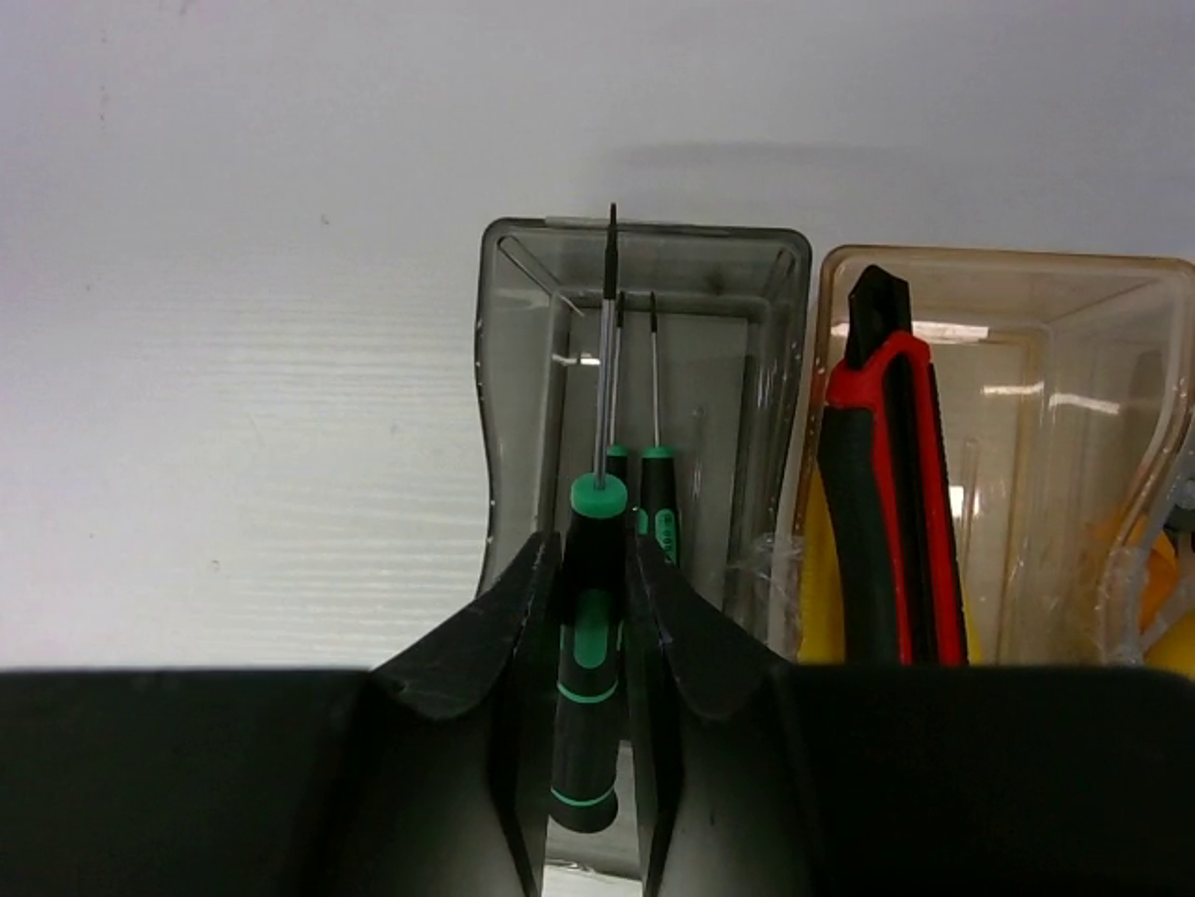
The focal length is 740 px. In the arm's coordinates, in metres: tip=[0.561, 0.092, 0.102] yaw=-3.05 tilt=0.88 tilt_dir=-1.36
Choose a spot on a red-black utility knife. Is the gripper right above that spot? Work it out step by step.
Red-black utility knife: at (882, 456)
Going straight down, the gripper lands at: (591, 548)
Offset right in the image ≈ 0.065 m
Offset up in the image ≈ 0.018 m
Image right, in the arm's axes = (cos(yaw), sin(yaw)) = (cos(-3.05), sin(-3.05)) = (-0.996, -0.091)
Image up, in the arm's axes = (-sin(yaw), cos(yaw)) = (0.091, -0.996)
Move = offset right × image right + offset up × image up = 0.065 × (-0.996, -0.091) + 0.018 × (0.091, -0.996) = (-0.063, -0.024) m
Goal = tip + move = (0.561, 0.092) + (-0.063, -0.024) = (0.498, 0.068) m
Length of the move = √((-0.063)² + (-0.024)²) = 0.067 m
Lined up (within 0.02 m)? 0.067 ≥ 0.02, so no
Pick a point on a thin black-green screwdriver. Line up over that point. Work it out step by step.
Thin black-green screwdriver: at (658, 475)
Going straight down, the gripper lands at: (591, 548)
Offset right in the image ≈ 0.008 m
Offset up in the image ≈ 0.012 m
Image right, in the arm's axes = (cos(yaw), sin(yaw)) = (cos(-3.05), sin(-3.05)) = (-0.996, -0.091)
Image up, in the arm's axes = (-sin(yaw), cos(yaw)) = (0.091, -0.996)
Move = offset right × image right + offset up × image up = 0.008 × (-0.996, -0.091) + 0.012 × (0.091, -0.996) = (-0.007, -0.013) m
Goal = tip + move = (0.561, 0.092) + (-0.007, -0.013) = (0.554, 0.079) m
Length of the move = √((-0.007)² + (-0.013)²) = 0.015 m
Lined up already (within 0.02 m)? 0.015 < 0.02, so yes
